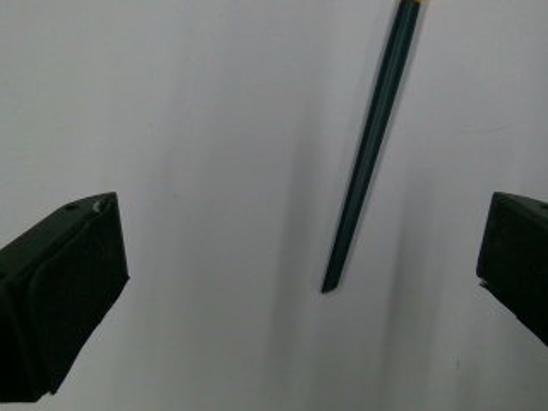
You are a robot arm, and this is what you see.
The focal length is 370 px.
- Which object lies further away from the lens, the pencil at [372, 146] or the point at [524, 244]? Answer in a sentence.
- I think the pencil at [372, 146].
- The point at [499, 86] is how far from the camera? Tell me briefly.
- About 12.7 cm.
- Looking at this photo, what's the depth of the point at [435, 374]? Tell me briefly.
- 13.1 cm, roughly.
